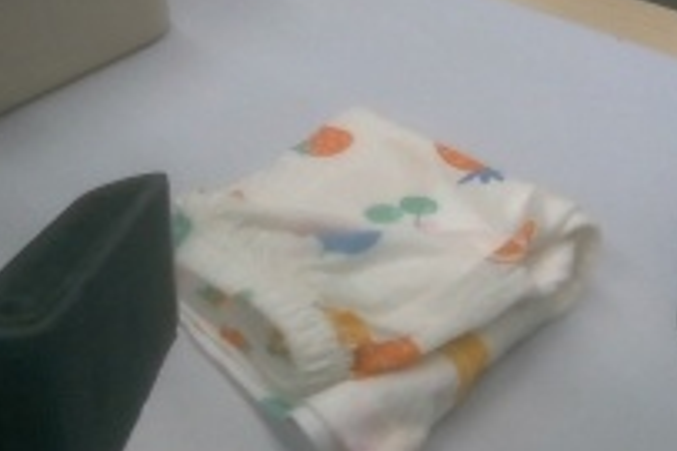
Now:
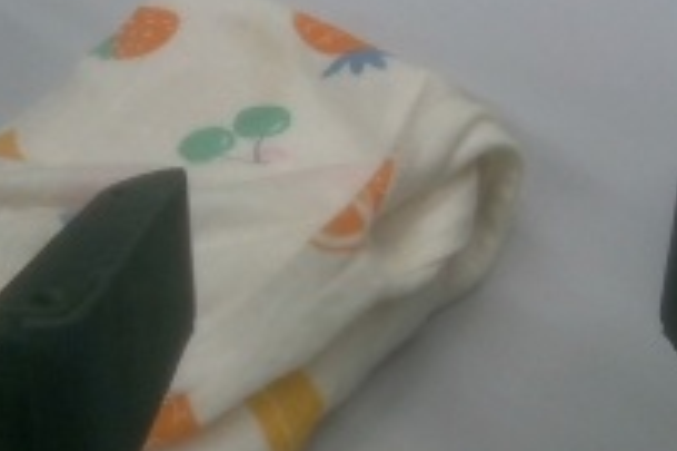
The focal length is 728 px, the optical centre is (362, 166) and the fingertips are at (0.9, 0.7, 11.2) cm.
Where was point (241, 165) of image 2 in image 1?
[409, 227]
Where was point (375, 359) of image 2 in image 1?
[510, 343]
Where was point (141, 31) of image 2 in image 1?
[326, 141]
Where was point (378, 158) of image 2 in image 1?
[511, 225]
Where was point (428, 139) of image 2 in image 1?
[550, 213]
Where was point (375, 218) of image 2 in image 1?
[528, 249]
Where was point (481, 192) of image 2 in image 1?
[576, 252]
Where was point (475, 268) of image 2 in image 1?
[565, 303]
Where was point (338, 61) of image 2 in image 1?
[470, 175]
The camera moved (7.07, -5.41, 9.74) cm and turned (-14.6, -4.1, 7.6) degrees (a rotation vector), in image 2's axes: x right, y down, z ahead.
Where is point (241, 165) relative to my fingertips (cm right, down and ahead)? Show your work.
Same point in image 1: (409, 227)
Lens distortion: small
With the camera's turn undone = (409, 227) rotated by (14.6, 4.1, -7.6) degrees = (458, 30)
Shift in x = 458 - 241 = 217 px
Pixels from centre = 458 - 362 = 96 px
Depth = (focal length * move right - pixels from centre * move ahead) / shift = (728 * 7.07 - 96 * 9.74) / 217 = (5146.96 - 935.04) / 217 = 4211.92 / 217 = 19.4 cm
Right of the camera = (x - centre x) * depth / focal length = (241 - 362) * 19.4 / 728 = -3.2 cm
Down from the camera = (y - centre y) * depth / focal length = (165 - 166) * 19.4 / 728 = 0.0 cm
Offset = (right, down, depth) - fingertips = (-3.2, 0.0, 19.4) - (0.9, 0.7, 11.2) = (-4.1, -0.7, 8.2) cm
If I closed now, would that point be between the fingertips? no
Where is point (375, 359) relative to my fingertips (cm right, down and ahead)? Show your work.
Same point in image 1: (510, 343)
Lens distortion: small
With the camera's turn undone = (510, 343) rotated by (14.6, 4.1, -7.6) degrees = (571, 132)
Shift in y = 132 - 359 = -227 px
Pixels from centre = 132 - 166 = -34 px
Depth = (focal length * move down - pixels from centre * move ahead) / shift = (728 * (-5.41) - (-34) * 9.74) / (-227) = (-3938.48 - (-331.16)) / (-227) = -3607.32 / (-227) = 15.9 cm
Right of the camera = (x - centre x) * depth / focal length = (375 - 362) * 15.9 / 728 = 0.3 cm
Down from the camera = (y - centre y) * depth / focal length = (359 - 166) * 15.9 / 728 = 4.2 cm
Offset = (right, down, depth) - fingertips = (0.3, 4.2, 15.9) - (0.9, 0.7, 11.2) = (-0.6, 3.5, 4.7) cm
If I closed now, would that point be between the fingertips? no
